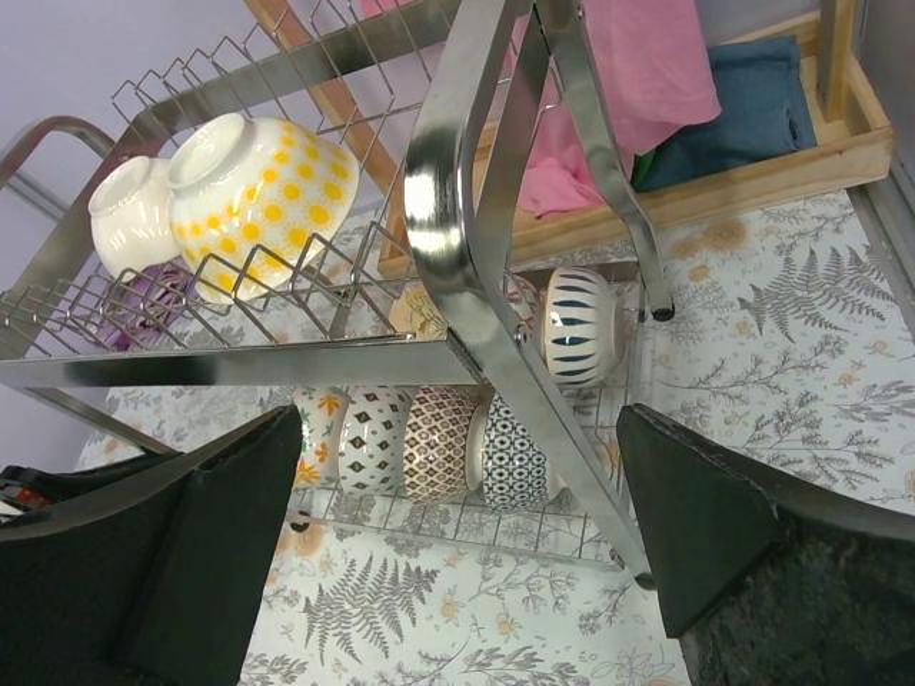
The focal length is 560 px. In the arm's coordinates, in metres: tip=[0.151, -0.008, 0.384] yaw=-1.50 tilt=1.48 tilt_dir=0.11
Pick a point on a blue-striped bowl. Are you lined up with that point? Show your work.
Blue-striped bowl: at (579, 336)
Going straight down, the gripper lands at: (666, 623)
Offset right in the picture: about -0.012 m
Offset up in the picture: about 0.197 m
Picture right, in the arm's axes = (cos(yaw), sin(yaw)) = (cos(-1.50), sin(-1.50)) = (0.071, -0.997)
Picture up, in the arm's axes = (-sin(yaw), cos(yaw)) = (0.997, 0.071)
Move = offset right * picture right + offset up * picture up = -0.012 * (0.071, -0.997) + 0.197 * (0.997, 0.071) = (0.196, 0.026) m
New position = tip + move = (0.151, -0.008) + (0.196, 0.026) = (0.347, 0.018) m
Length of the move = sqrt(0.196^2 + 0.026^2) = 0.198 m
Lined up (within 0.02 m)? 0.198 >= 0.02, so no
